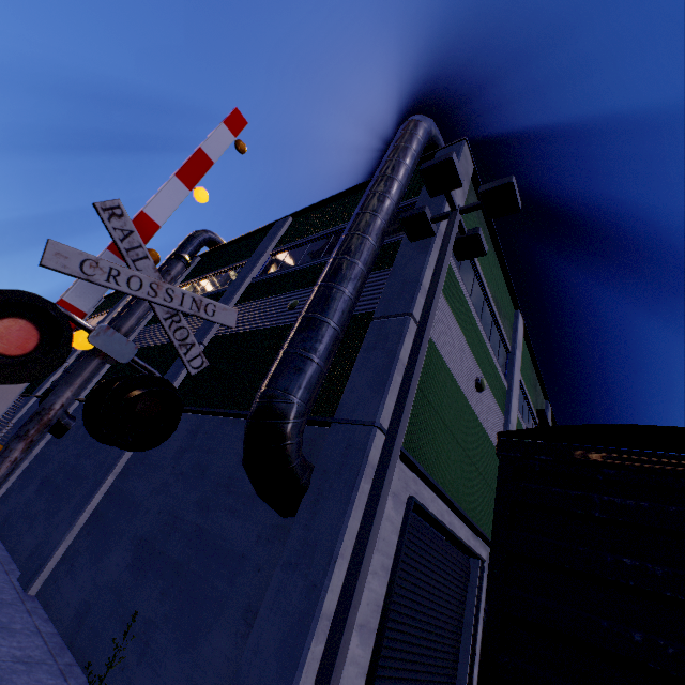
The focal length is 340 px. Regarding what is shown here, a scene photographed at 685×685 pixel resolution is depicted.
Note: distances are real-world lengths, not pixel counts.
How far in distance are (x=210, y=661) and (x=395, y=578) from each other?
3.03 m

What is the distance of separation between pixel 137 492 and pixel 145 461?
3.06ft

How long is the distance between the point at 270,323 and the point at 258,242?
763 cm

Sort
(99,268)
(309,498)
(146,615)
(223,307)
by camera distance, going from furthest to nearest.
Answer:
(146,615) → (309,498) → (223,307) → (99,268)

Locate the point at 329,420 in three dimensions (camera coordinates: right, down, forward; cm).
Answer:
(-24, 141, 623)

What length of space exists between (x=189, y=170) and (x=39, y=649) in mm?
8505

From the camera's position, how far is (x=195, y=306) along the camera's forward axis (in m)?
4.02

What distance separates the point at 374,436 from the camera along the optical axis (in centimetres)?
559

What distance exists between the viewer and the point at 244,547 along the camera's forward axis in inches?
227

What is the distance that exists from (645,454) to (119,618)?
28.3 feet

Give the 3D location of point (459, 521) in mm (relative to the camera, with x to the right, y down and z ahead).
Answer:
(2970, 4543, 8680)

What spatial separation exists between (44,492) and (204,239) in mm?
13713

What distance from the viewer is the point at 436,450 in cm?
790

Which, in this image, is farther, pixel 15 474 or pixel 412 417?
pixel 15 474

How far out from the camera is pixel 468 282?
11102mm

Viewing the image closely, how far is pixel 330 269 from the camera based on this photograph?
23.5 ft

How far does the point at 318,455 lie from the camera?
6.18m

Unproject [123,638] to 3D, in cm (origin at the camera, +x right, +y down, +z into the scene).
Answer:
(-363, 490, 568)

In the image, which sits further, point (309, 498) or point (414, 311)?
point (414, 311)

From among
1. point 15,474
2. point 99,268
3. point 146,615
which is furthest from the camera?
point 15,474

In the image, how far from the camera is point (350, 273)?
7.06 metres

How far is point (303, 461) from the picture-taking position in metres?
5.59

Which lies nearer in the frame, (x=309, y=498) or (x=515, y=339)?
(x=309, y=498)
